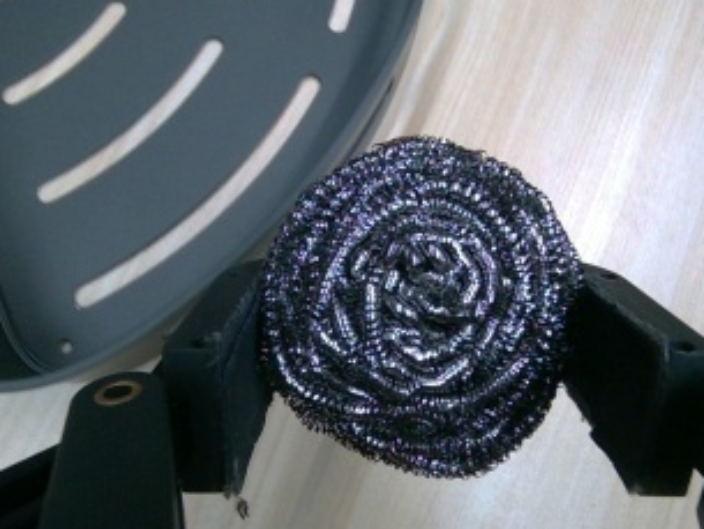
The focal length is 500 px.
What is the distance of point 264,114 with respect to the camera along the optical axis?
19.0cm

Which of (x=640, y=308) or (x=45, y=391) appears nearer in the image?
(x=640, y=308)

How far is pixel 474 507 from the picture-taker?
0.169 m

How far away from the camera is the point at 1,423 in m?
0.169

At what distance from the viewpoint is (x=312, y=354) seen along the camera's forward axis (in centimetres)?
8.3

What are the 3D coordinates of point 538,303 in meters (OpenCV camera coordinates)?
(0.031, 0.007, 0.082)

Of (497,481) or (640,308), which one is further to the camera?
(497,481)

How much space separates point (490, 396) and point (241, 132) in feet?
0.474

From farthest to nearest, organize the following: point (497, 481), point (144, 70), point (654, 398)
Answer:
point (144, 70), point (497, 481), point (654, 398)

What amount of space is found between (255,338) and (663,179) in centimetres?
18.1

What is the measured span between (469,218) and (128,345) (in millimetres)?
106

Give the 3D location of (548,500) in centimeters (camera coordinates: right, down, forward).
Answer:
(6.8, 8.1, 17.0)

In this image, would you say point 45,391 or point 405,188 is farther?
point 45,391

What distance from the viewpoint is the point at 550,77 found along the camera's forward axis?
0.649 ft

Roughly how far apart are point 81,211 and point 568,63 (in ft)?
0.642

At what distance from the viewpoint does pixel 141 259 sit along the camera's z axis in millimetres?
180

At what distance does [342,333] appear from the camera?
3.21 inches

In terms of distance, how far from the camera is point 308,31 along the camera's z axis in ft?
0.645

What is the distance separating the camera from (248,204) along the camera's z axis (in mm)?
184

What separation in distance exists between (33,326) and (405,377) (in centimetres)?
15.1

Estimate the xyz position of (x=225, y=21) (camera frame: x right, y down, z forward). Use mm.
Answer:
(-49, -95, 196)

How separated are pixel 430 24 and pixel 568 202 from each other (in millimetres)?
90

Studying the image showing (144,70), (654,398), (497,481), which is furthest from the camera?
(144,70)
